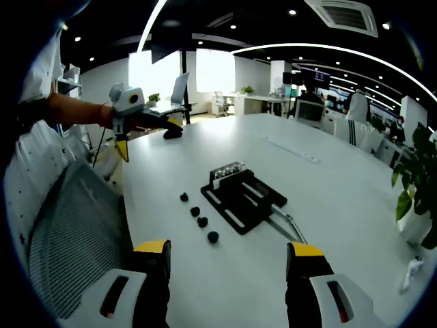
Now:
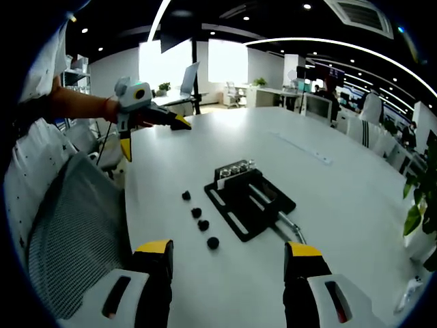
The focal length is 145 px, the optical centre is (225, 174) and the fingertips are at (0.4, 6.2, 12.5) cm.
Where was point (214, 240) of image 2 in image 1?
[214, 234]
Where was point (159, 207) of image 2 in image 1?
[158, 208]
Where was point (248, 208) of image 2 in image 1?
[244, 205]
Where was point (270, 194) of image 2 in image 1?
[262, 191]
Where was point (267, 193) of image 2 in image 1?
[259, 190]
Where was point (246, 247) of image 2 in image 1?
[243, 239]
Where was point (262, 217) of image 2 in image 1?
[257, 212]
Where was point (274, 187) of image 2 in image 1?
[265, 185]
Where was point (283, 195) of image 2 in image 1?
[275, 191]
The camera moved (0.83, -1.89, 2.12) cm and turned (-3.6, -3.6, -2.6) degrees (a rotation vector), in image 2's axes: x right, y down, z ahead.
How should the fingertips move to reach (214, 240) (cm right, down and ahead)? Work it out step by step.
In image 1: (214, 234)
Lens distortion: too large to triangulate
Estimated depth ≈ 20.3 cm
Right of the camera ≈ -1.6 cm
Down from the camera ≈ 10.0 cm
From the fingertips = (right, down, depth) - fingertips = (-1.6, 10.0, 20.3) - (0.4, 6.2, 12.5) = (-2.0, 3.8, 7.8) cm
Between the fingers? no
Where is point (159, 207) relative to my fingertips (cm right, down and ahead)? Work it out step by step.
In image 1: (158, 208)
Lens distortion: small
Without the rotation = (158, 208) rotated by (3.6, 3.6, 2.6) degrees = (168, 195)
Parallax in y = 195 - 207 = -12 px
Pixels from centre = 195 - 174 = 21 px
Depth = (focal length · move down - pixels from centre · move ahead) / parallax = (145 · (-1.89) - 21 · 2.12) / (-12) = (-274.05 - 44.52) / (-12) = -318.57 / (-12) = 26.5 cm
Right of the camera ≈ -13.2 cm
Down from the camera ≈ 6.6 cm
From the fingertips = (right, down, depth) - fingertips = (-13.2, 6.6, 26.5) - (0.4, 6.2, 12.5) = (-13.6, 0.4, 14.0) cm
Between the fingers? no
